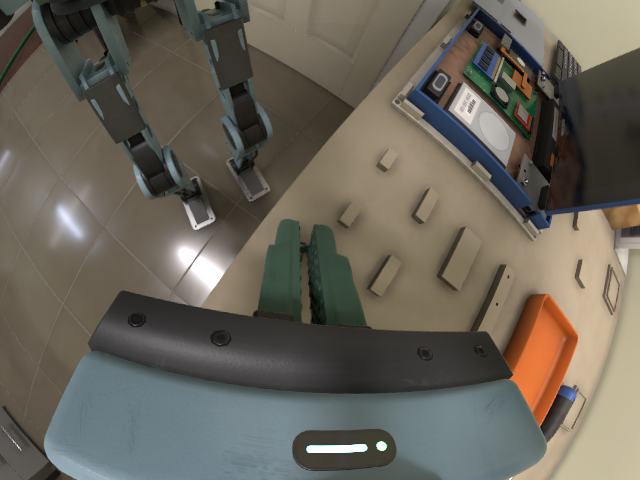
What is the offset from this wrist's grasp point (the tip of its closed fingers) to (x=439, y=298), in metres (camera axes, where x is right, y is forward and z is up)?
(0.103, 0.047, -0.047)

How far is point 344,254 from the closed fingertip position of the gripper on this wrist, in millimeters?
47

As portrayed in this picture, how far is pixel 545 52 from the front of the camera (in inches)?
12.62

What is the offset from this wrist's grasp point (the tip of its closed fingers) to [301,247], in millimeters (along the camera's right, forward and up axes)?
(-1, -4, -5)

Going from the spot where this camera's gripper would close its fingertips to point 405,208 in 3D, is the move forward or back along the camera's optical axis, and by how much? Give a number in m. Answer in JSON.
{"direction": "forward", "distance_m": 0.051}

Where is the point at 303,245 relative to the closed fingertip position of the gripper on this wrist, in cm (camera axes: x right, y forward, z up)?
(0.0, -0.4, -0.4)

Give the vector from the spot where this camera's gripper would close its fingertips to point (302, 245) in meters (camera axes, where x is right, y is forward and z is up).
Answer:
(0.000, -0.004, -0.004)

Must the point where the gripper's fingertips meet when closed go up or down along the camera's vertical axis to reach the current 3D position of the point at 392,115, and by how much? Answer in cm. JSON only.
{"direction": "up", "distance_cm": 10.5}

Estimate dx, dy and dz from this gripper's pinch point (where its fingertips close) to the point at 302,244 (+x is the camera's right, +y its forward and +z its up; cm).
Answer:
(-0.1, 0.2, -0.4)

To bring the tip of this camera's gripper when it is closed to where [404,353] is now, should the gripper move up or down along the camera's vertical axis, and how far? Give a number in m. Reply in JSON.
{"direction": "down", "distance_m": 0.030}

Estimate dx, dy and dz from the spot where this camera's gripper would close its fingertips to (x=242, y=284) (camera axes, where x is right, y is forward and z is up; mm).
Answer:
(-41, 22, -30)

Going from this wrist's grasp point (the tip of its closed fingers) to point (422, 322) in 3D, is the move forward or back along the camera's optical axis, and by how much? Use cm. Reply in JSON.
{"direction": "forward", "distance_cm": 4.2}

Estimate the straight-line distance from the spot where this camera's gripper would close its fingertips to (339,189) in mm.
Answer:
60

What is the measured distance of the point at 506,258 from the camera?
0.22 meters

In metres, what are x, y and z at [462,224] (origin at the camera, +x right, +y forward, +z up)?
(0.121, 0.212, 0.013)

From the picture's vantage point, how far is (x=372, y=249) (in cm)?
19.4

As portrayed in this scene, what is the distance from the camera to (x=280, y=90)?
3.551 feet
